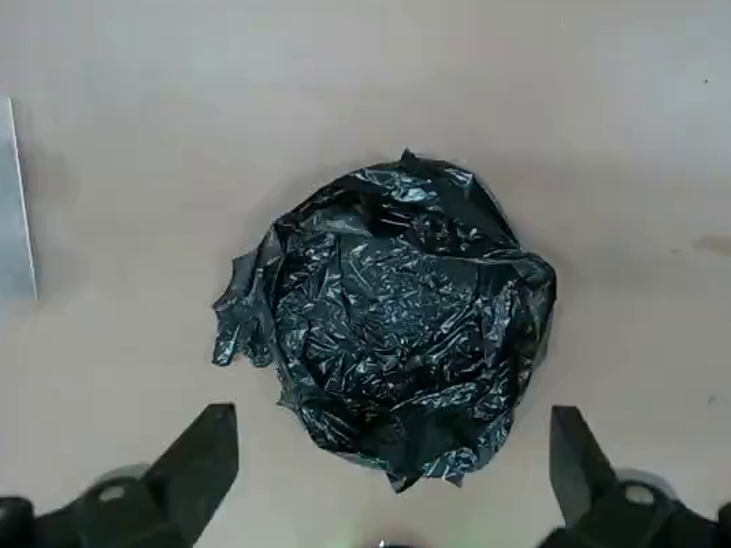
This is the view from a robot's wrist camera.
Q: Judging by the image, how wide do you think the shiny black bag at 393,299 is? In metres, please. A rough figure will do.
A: 0.34m.
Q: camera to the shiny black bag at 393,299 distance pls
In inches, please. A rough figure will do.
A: 24in.
